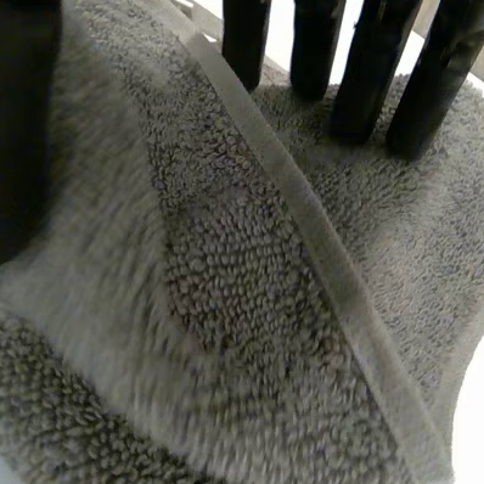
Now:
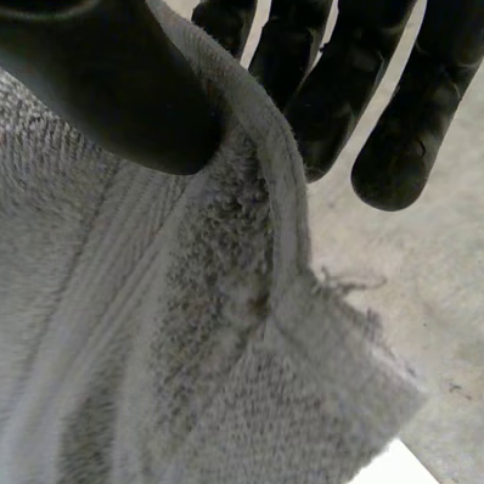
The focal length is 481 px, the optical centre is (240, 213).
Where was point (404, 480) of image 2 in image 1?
out of view
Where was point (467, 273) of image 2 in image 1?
out of view
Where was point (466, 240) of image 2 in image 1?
out of view
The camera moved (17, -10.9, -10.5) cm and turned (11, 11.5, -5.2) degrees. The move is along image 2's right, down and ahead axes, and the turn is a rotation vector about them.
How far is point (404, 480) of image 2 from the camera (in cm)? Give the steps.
In image 1: out of view, so can't triangulate
Depth ≈ 57.5 cm
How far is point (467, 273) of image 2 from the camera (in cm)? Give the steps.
In image 1: out of view, so can't triangulate
Depth ≈ 58.9 cm
